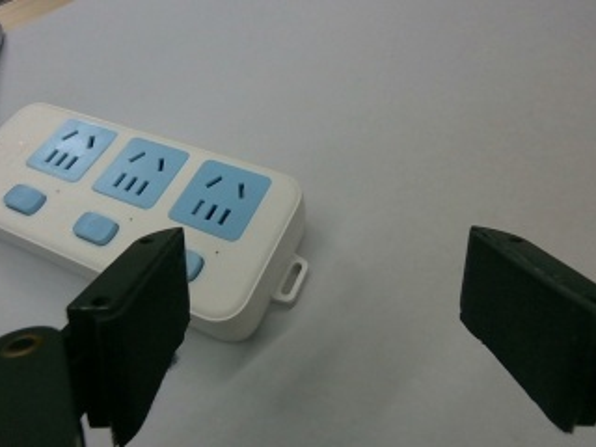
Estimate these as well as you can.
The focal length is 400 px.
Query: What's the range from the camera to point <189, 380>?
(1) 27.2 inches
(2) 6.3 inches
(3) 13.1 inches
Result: (2) 6.3 inches
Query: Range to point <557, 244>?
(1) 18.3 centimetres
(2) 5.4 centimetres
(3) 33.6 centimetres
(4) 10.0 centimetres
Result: (1) 18.3 centimetres
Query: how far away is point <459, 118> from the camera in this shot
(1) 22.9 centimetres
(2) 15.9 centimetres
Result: (1) 22.9 centimetres
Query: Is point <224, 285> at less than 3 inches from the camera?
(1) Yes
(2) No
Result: (2) No
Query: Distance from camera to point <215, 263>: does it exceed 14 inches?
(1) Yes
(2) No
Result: (2) No
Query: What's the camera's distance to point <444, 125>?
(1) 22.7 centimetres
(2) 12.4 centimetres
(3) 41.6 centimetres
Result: (1) 22.7 centimetres
